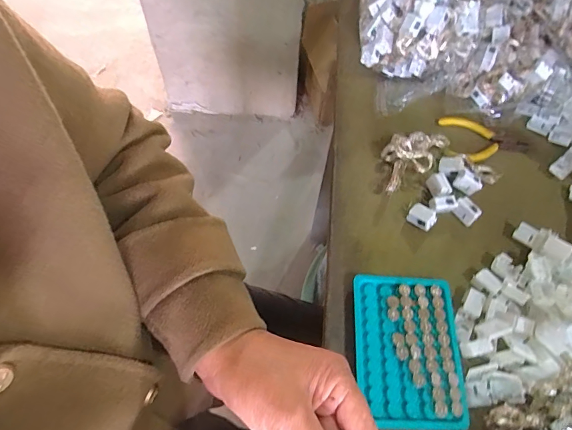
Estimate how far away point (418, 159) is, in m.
0.411
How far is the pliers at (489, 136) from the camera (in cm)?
45.9
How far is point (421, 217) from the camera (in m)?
0.391
